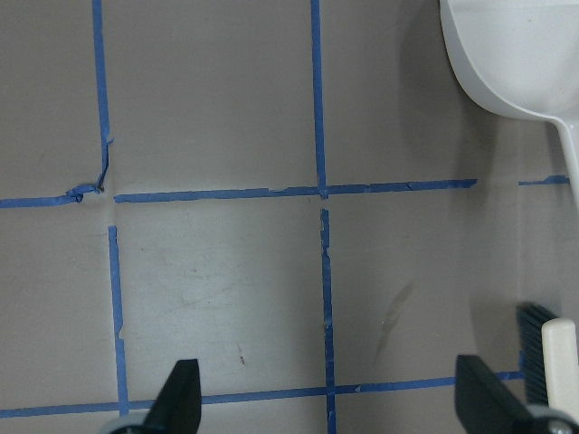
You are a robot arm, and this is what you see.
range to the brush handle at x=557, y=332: 0.458 m.
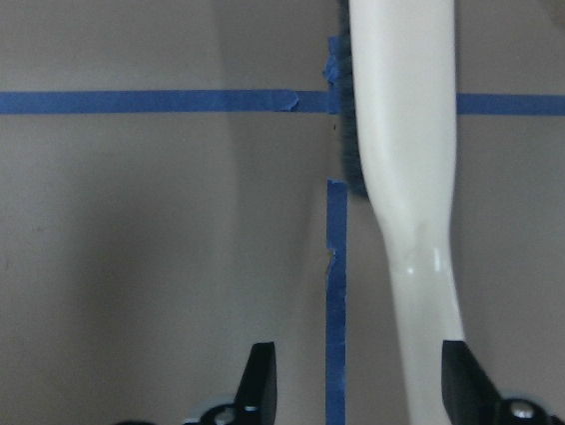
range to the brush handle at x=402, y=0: 0.173 m.
